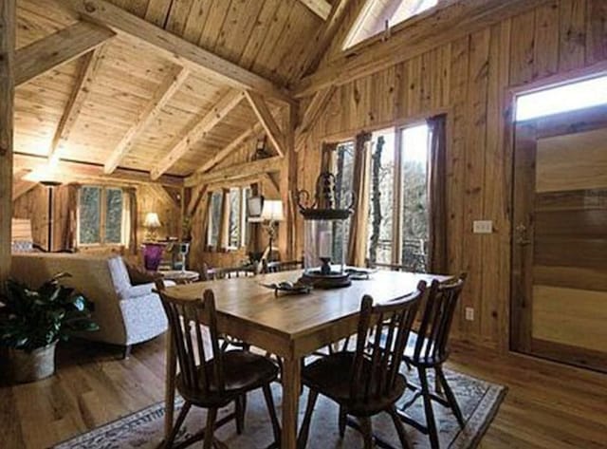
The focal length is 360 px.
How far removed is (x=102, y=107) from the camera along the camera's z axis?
5.30 metres

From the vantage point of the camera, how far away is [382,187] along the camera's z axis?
468 centimetres

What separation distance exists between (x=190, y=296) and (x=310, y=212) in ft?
3.03

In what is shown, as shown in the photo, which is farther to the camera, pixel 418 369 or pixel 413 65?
pixel 413 65

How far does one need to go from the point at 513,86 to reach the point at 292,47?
298cm

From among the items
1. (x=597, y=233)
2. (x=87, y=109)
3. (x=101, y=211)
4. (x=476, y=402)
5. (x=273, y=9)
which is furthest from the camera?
(x=101, y=211)

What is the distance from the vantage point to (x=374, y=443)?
1.87m

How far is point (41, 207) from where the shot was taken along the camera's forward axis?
21.9ft

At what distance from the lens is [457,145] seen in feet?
12.3

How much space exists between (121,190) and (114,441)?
6.71 m

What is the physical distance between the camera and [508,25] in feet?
11.1

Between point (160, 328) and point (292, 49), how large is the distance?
4030 mm

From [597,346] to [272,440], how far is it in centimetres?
270

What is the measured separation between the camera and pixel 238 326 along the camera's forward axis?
162cm

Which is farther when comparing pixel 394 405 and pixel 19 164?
pixel 19 164

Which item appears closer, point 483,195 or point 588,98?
point 588,98

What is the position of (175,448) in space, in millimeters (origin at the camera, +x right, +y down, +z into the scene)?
(-647, 1136, 1820)

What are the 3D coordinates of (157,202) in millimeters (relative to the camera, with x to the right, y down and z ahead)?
(-3316, -497, 8172)

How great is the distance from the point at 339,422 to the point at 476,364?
5.40ft

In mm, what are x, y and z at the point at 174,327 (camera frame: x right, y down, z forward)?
(-598, 473, 1656)

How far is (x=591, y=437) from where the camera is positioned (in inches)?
80.0

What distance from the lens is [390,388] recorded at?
1633 millimetres

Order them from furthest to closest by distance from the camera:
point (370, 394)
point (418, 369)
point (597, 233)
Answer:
1. point (597, 233)
2. point (418, 369)
3. point (370, 394)
